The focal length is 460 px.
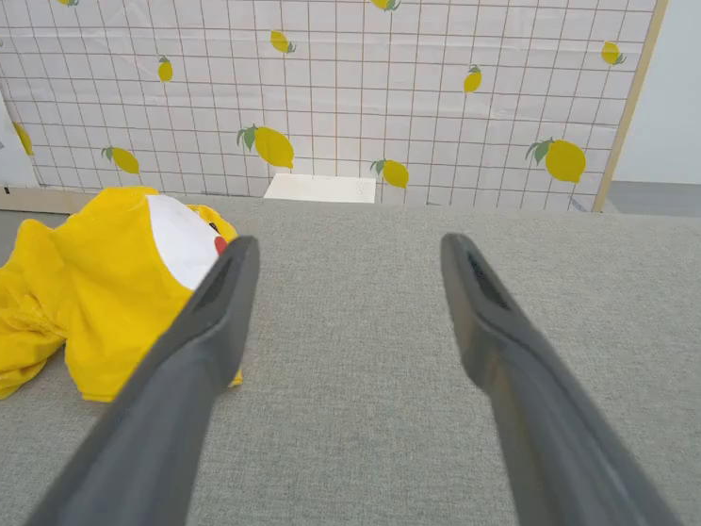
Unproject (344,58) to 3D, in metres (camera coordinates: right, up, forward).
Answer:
(-0.011, 0.373, 0.805)

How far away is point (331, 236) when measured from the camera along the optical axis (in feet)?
1.295

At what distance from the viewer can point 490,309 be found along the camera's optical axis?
8.5 cm

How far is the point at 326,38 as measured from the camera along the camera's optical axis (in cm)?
78.4

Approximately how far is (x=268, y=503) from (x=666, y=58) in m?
1.120

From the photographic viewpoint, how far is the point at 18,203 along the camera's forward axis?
1061 mm

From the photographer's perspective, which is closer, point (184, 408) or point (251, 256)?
point (184, 408)

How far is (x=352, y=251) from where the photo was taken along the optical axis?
14.68 inches

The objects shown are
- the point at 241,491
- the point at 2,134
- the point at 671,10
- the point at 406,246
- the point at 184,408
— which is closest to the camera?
the point at 184,408

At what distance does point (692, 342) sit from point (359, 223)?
25.3cm

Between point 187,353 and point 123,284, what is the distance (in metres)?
0.198

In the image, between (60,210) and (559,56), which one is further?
(60,210)

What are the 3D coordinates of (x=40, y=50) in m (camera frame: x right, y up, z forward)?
(-0.605, 0.414, 0.826)

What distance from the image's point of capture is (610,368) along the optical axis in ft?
0.909

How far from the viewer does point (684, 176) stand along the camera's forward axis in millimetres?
1077

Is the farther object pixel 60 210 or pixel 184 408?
pixel 60 210

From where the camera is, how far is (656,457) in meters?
0.234

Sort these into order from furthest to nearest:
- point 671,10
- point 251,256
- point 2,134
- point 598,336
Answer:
point 2,134, point 671,10, point 598,336, point 251,256

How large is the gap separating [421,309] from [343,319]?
53mm

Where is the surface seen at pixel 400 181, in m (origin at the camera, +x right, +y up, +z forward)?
(0.105, 0.171, 0.948)

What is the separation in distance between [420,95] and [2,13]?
2.662 feet

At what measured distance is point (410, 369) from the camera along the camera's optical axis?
0.274 m

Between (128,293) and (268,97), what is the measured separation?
0.698 metres
